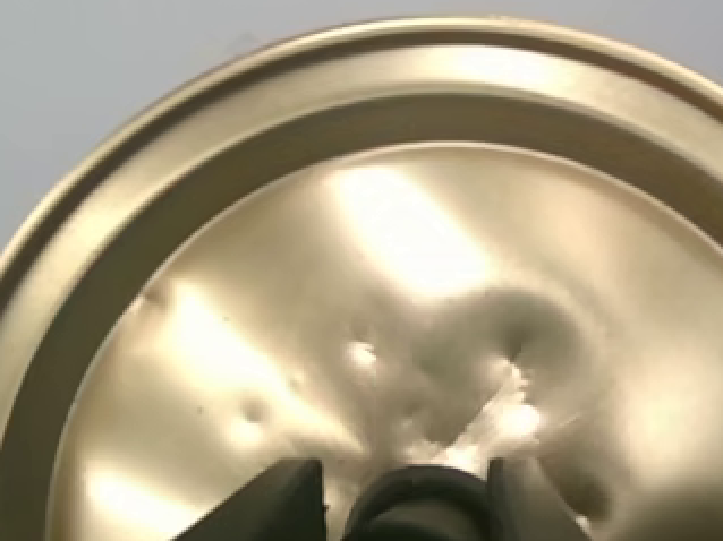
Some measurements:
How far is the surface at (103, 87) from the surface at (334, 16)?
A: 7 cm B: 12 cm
B
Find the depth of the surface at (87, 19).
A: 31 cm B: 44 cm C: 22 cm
B
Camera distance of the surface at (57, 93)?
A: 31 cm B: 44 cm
B
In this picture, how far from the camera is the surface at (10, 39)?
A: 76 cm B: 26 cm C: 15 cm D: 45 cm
D
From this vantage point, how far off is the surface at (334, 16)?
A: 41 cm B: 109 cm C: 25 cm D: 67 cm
A
